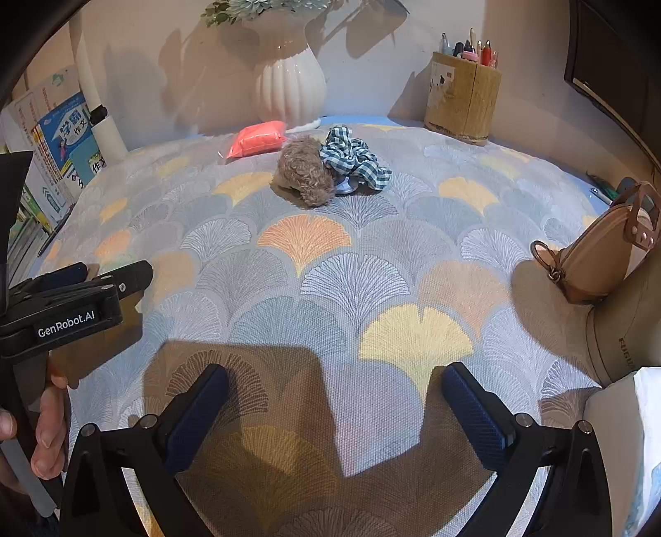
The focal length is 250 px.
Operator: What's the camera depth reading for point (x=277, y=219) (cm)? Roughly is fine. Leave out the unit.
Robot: 17
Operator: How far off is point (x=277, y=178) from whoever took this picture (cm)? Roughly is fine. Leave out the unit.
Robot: 18
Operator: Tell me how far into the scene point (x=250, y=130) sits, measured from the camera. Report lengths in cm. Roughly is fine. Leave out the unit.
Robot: 22
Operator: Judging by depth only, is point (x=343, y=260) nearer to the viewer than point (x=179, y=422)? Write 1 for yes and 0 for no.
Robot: 0
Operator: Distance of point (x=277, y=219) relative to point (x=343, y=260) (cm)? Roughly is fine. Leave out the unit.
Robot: 6
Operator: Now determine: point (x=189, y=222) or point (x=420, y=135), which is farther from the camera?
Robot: point (x=420, y=135)
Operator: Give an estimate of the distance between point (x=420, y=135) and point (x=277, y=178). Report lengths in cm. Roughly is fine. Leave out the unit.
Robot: 18
